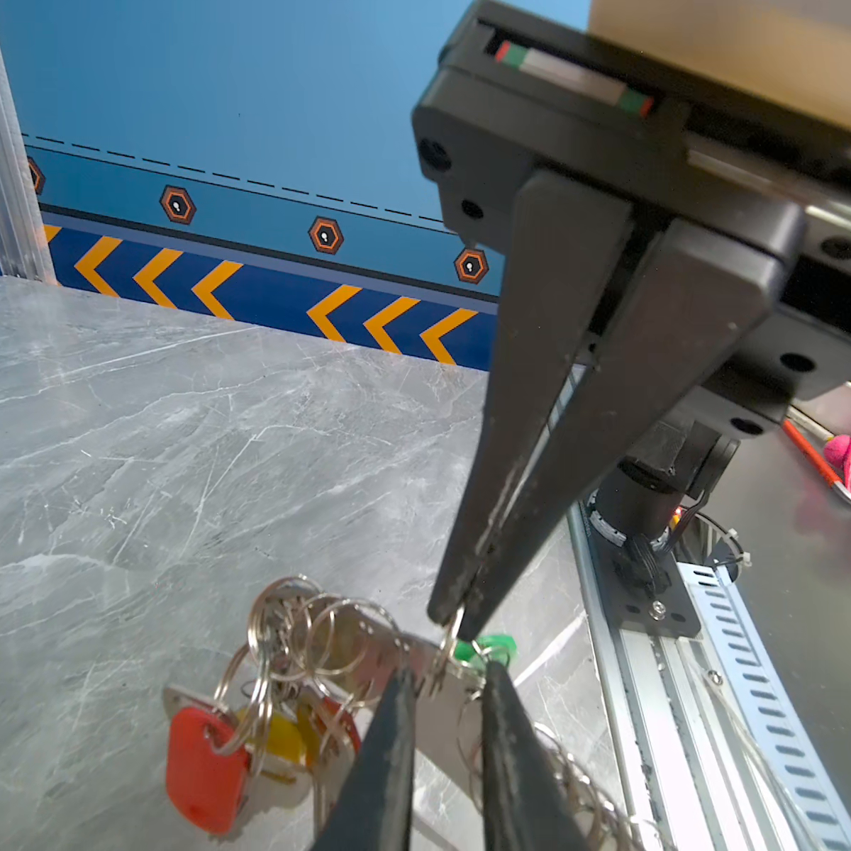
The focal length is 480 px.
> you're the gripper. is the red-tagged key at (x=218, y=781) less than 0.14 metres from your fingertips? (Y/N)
Y
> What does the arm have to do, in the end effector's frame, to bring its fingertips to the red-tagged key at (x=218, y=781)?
0.059 metres left, then 0.047 metres down, then 0.010 metres forward
